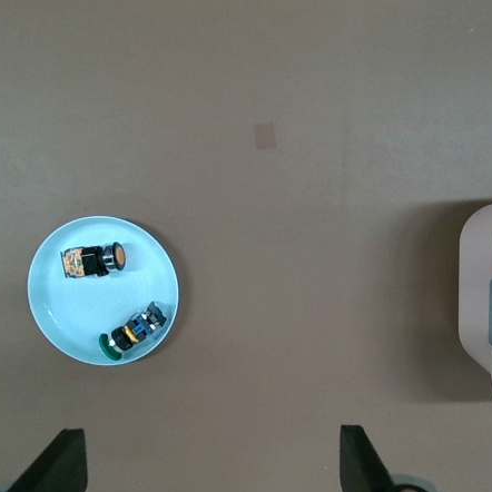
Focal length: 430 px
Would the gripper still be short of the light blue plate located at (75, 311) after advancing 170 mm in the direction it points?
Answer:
Yes.
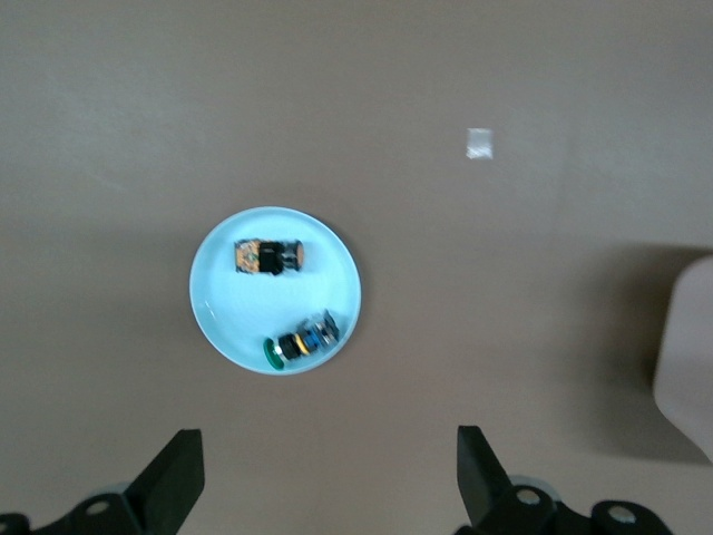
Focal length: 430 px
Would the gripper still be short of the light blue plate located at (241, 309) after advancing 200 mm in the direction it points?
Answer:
Yes.
